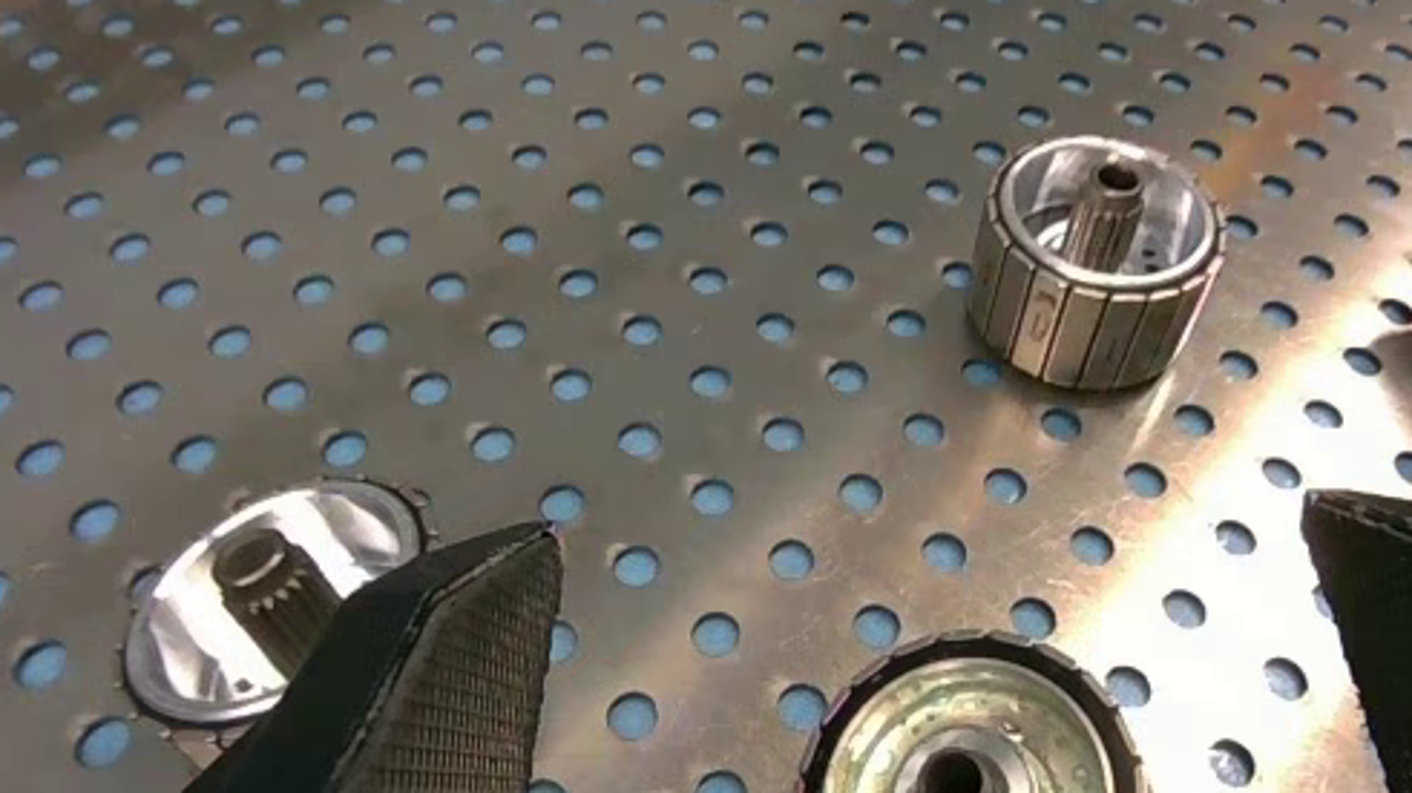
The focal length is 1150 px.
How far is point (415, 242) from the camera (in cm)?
21.9
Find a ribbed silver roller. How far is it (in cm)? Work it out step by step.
Pixel: (1097, 260)
Edge pixels: (1052, 383), (1131, 145)
Size in pixels = √((1131 - 1052)² + (383 - 145)²) = 251 px
Real size ≈ 4.5 cm
Depth = focal length · real size / size in pixels = 1150 · 4.5 / 251 = 20.6 cm
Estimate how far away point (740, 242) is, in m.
0.223
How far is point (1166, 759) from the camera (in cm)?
16.3
